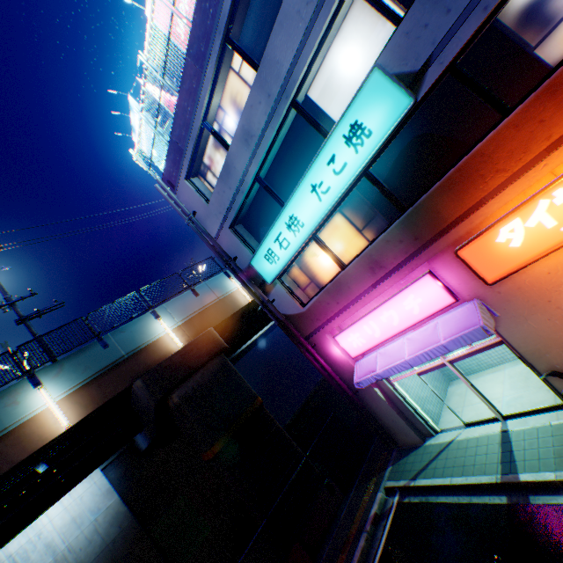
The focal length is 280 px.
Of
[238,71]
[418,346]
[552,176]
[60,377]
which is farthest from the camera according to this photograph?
[60,377]

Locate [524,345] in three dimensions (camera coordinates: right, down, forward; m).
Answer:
(6.41, 1.68, 7.42)

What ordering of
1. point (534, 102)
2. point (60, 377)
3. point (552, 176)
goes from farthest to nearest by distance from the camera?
point (60, 377), point (552, 176), point (534, 102)

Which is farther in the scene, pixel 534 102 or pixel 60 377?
pixel 60 377

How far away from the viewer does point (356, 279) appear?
930cm

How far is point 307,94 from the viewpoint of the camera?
27.5ft

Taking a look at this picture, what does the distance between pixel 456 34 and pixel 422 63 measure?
2.24ft

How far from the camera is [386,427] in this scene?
37.3 ft

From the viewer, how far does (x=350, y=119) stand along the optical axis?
729 cm

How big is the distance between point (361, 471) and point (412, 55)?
14.3 m

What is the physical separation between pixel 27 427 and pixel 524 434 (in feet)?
52.4

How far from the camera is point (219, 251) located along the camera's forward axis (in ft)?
40.8

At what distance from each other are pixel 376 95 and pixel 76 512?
23410mm

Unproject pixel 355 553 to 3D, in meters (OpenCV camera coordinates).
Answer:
(2.33, 8.52, 8.81)

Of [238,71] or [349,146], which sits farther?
[238,71]

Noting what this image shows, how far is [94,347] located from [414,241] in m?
13.2

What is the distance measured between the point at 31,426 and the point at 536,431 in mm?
16100

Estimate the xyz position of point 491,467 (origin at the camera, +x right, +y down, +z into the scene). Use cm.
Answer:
(581, 515, 780)

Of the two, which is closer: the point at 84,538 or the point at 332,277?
the point at 332,277

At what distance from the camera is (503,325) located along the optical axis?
7520 millimetres

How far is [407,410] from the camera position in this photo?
10.7 meters

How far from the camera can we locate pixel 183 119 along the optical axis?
10953 millimetres

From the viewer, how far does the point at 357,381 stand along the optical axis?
10430 mm
